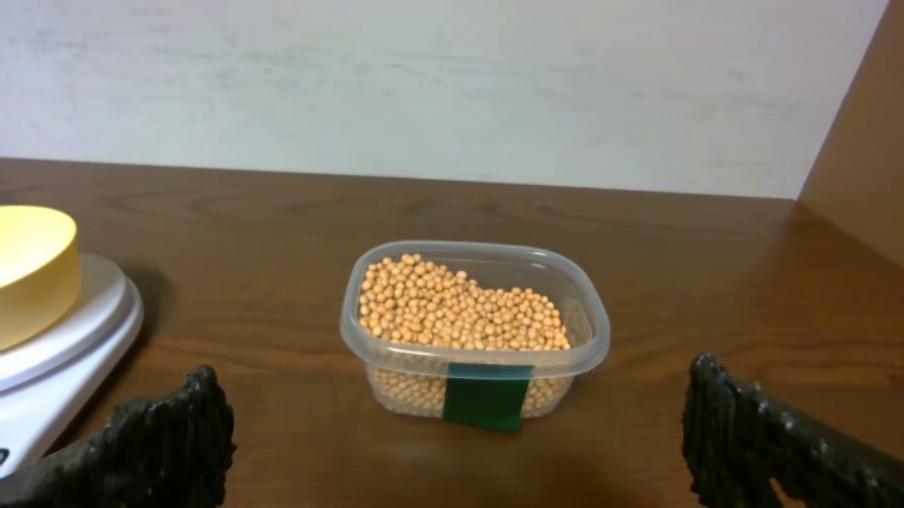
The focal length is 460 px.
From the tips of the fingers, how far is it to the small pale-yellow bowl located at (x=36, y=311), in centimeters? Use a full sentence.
From the end effector fingertips to the small pale-yellow bowl located at (x=36, y=311) it is 28.8 centimeters.
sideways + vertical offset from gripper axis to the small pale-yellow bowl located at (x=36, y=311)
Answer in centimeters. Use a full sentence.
It's 23.7 centimeters left and 6.8 centimeters down in the gripper's frame.
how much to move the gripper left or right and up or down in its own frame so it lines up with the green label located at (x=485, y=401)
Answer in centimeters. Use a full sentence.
It's 2.1 centimeters right and 12.3 centimeters down in the gripper's frame.
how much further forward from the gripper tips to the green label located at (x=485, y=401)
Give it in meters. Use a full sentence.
Ignoring sideways offset, the green label located at (x=485, y=401) is ahead of the fingertips along the tool axis by 0.139 meters.
